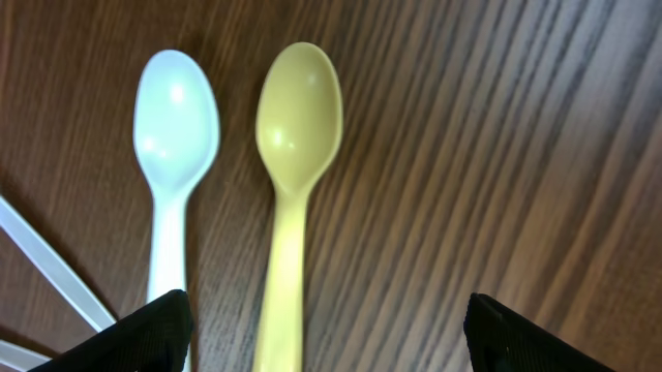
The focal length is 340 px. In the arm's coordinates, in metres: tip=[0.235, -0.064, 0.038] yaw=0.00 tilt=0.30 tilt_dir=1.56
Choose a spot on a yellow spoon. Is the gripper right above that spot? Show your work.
Yellow spoon: pixel (300, 110)
Where the gripper would land: (328, 250)
Error right in the picture ≈ -0.011 m
Error up in the picture ≈ 0.059 m
Picture right, in the arm's axes = (cos(yaw), sin(yaw)) = (cos(0.00), sin(0.00)) = (1.000, 0.000)
Picture up, in the arm's axes = (-sin(yaw), cos(yaw)) = (0.000, 1.000)
Move = error right × picture right + error up × picture up = -0.011 × (1.000, 0.000) + 0.059 × (0.000, 1.000) = (-0.011, 0.059) m
Goal = tip + move = (0.235, -0.064) + (-0.011, 0.059) = (0.224, -0.005) m
Distance to move = √((-0.011)² + 0.059²) = 0.060 m
Lined up (within 0.02 m)? 0.060 ≥ 0.02, so no
